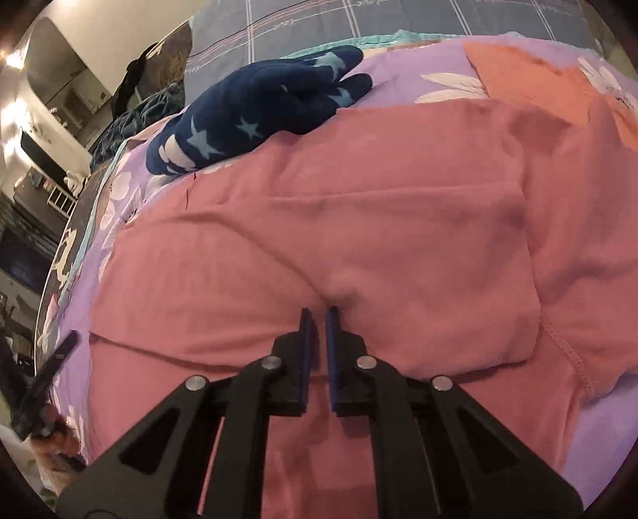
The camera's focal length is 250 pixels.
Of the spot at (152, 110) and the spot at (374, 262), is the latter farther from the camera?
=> Nope.
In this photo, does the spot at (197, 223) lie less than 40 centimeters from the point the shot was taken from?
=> Yep.
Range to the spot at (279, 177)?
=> 16.2 centimeters from the camera.
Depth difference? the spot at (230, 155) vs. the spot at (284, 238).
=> The gap is 10.0 centimeters.
